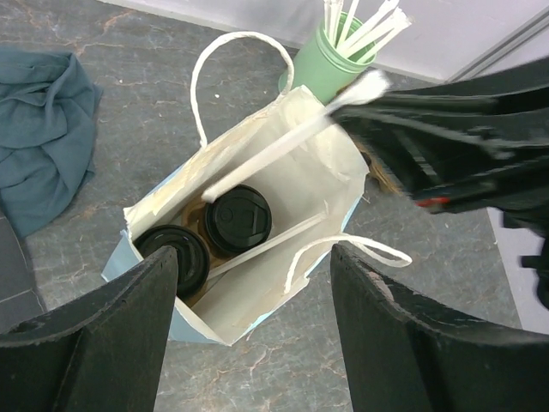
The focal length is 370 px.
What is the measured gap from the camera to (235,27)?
0.71 meters

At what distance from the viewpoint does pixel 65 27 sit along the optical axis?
0.56 m

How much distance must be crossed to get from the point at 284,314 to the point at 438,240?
38.7 cm

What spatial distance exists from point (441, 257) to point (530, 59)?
492 millimetres

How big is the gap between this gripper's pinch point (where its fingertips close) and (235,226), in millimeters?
300

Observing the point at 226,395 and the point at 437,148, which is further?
the point at 226,395

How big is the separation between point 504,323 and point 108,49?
2.962 feet

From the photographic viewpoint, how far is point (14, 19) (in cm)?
52.4

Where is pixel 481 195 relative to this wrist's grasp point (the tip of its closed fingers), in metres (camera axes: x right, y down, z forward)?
(0.133, -0.026, 0.077)

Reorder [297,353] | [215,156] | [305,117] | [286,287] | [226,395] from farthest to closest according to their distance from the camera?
[297,353] > [226,395] > [305,117] > [215,156] > [286,287]

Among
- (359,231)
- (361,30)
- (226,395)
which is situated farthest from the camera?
(359,231)

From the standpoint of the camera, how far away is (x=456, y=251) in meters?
0.78

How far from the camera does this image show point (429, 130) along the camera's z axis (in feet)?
0.68

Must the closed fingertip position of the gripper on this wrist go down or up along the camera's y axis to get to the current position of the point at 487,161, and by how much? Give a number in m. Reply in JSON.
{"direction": "up", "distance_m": 0.043}

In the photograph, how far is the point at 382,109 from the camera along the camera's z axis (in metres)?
0.21

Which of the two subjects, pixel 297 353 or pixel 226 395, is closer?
pixel 226 395

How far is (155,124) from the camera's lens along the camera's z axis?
56.9 centimetres

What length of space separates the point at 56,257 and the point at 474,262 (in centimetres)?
77.5

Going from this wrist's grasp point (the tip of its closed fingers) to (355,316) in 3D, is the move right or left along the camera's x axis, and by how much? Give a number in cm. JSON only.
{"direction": "right", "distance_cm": 3.3}

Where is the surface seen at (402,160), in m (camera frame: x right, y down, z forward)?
(0.079, -0.028, 0.232)

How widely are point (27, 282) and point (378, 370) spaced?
44.1 centimetres

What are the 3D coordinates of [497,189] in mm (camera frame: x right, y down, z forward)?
(128, -10, 219)

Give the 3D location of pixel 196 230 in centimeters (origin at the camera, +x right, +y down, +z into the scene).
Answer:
(-10.0, 3.1, 47.2)

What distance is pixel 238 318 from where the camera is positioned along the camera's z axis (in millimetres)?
294

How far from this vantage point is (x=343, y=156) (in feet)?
1.23

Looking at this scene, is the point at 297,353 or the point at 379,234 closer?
the point at 297,353

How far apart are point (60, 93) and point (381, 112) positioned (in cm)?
42.5
